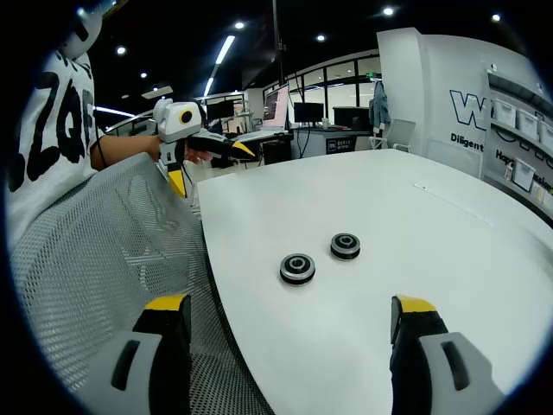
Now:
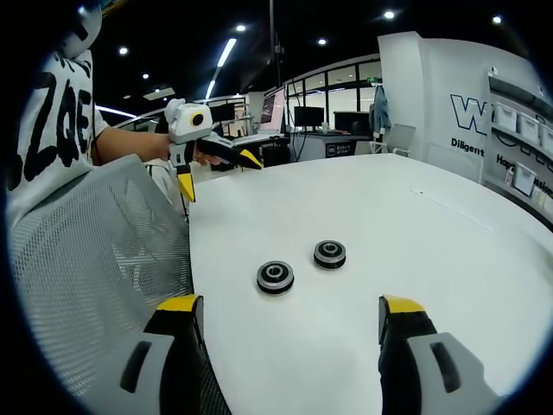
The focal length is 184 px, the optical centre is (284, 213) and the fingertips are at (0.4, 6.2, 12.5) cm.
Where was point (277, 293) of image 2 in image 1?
[300, 283]
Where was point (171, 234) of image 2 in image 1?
[179, 232]
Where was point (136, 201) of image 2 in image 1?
[141, 201]
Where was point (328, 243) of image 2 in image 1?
[344, 235]
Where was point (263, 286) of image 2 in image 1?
[286, 277]
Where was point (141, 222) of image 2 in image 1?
[148, 221]
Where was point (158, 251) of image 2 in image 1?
[166, 249]
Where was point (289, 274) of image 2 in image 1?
[311, 265]
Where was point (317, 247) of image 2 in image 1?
[334, 239]
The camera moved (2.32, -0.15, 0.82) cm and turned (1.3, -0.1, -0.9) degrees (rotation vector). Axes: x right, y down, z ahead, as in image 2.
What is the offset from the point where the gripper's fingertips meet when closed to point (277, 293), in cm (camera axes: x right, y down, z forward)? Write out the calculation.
In image 1: (300, 283)
Lens distortion: small
With the camera's turn undone = (300, 283) rotated by (-1.3, 0.1, 0.9) degrees = (299, 288)
Disparity in x = 299 - 277 = 22 px
Pixels from centre = 299 - 284 = 15 px
Depth = (focal length * move right - pixels from centre * move ahead) / disparity = (184 * 2.32 - 15 * 0.82) / 22 = (426.88 - 12.3) / 22 = 414.58 / 22 = 18.8 cm
Right of the camera: about -0.7 cm
Down from the camera: about 8.9 cm
From the fingertips = (right, down, depth) - fingertips = (-0.7, 8.9, 18.8) - (0.4, 6.2, 12.5) = (-1.1, 2.7, 6.3) cm
Is that point where the fingertips would close? no
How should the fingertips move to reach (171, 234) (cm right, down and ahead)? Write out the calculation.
In image 1: (179, 232)
Lens distortion: too large to triangulate
Depth: about 27.6 cm
Right of the camera: about -19.6 cm
Down from the camera: about 3.8 cm
From the fingertips = (right, down, depth) - fingertips = (-19.6, 3.8, 27.6) - (0.4, 6.2, 12.5) = (-20.0, -2.4, 15.1) cm
Is that point where the fingertips would close? no
